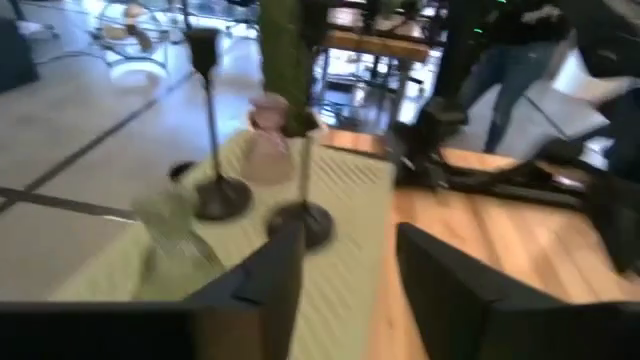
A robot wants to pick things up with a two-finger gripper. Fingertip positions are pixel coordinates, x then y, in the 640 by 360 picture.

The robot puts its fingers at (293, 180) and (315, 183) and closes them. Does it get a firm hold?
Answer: Yes

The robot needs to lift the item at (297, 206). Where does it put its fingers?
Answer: [[294, 179], [315, 183]]

